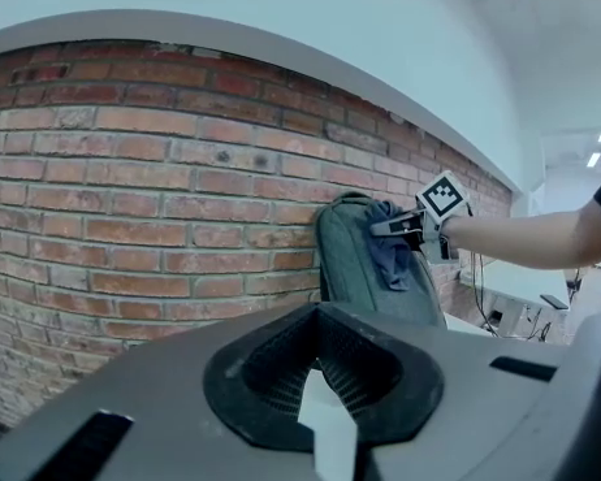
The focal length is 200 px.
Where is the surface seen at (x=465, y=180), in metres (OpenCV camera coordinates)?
(0.873, -0.294, 0.810)

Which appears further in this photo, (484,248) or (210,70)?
(210,70)

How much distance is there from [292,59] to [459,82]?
656 millimetres

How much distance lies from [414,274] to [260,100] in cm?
52.0

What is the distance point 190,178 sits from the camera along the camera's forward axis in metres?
0.369

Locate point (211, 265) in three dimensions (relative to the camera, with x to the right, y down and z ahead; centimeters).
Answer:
(-19.7, 6.0, 42.2)

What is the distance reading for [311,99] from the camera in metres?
0.425

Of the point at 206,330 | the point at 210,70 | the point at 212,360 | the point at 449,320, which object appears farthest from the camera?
the point at 449,320

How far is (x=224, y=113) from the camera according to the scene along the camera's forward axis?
1.183ft

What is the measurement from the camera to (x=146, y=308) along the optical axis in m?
0.380

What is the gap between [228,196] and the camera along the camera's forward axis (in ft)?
1.341

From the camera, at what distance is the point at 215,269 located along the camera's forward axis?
1.402 feet

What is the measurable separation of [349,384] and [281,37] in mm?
470

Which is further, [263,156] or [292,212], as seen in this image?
[292,212]

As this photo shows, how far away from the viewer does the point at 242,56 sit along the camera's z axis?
0.334 metres

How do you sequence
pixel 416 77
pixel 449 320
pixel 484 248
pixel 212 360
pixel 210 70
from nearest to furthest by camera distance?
pixel 212 360 → pixel 484 248 → pixel 210 70 → pixel 416 77 → pixel 449 320

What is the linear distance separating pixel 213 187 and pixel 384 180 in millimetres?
498

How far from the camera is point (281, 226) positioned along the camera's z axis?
18.47 inches

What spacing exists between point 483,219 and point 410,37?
1.759 feet

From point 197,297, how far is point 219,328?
0.397 m

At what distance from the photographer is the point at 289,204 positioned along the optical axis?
46.5 centimetres

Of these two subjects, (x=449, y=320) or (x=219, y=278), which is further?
(x=449, y=320)

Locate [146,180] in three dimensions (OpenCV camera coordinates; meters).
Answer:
(-0.317, -0.112, 0.333)
